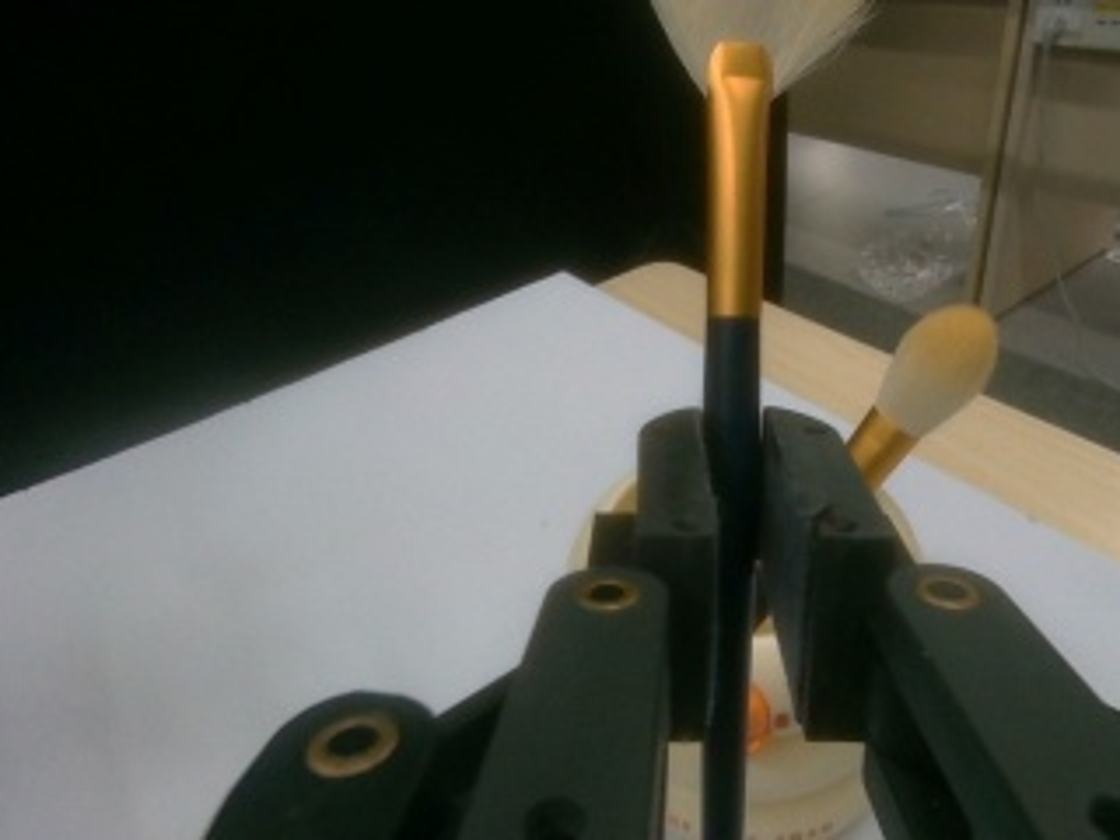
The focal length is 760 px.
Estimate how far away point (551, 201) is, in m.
0.619
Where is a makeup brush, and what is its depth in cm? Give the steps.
Location: (943, 365)
Endpoints: (893, 362), (946, 419)
Size in the image = sqrt((946 - 893)^2 + (419 - 362)^2) = 78 px
Actual size: about 2.0 cm
Distance from the camera = focal length * actual size / size in the image = 760 * 2.0 / 78 = 19.5 cm
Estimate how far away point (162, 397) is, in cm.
48.5
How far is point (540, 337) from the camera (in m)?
0.515
